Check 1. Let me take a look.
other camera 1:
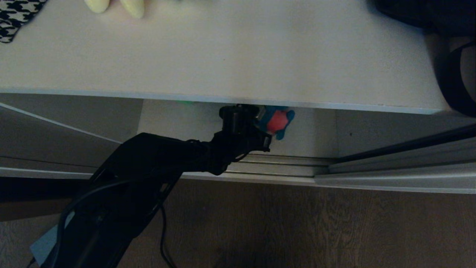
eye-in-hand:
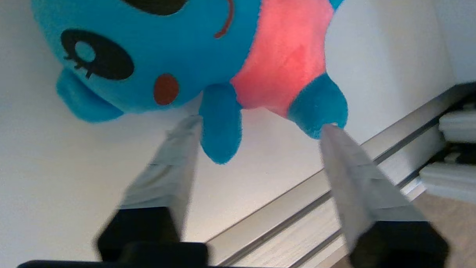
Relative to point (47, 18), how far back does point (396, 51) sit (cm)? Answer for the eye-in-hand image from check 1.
Roughly 15.8 centimeters.

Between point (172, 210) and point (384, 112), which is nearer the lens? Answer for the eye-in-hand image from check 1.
Point (172, 210).

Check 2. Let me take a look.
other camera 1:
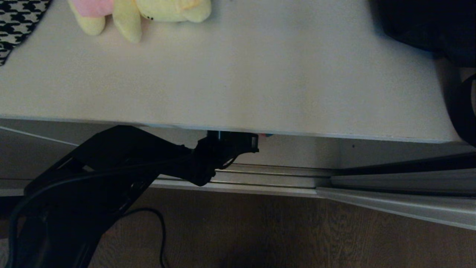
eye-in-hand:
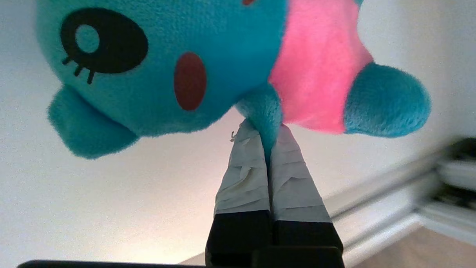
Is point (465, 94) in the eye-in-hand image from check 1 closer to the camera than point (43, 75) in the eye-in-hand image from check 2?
No.

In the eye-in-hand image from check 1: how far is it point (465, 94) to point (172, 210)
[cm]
Roughly 35.1 centimeters.

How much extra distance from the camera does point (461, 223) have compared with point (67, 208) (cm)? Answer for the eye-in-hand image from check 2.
Roughly 9.3 centimeters.

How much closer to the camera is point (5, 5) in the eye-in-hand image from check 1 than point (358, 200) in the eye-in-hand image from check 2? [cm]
12.5 centimeters.

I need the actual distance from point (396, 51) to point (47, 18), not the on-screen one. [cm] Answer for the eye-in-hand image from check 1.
Roughly 29.1 centimeters.

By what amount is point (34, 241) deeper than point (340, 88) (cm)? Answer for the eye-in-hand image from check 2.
Roughly 5.4 centimeters.

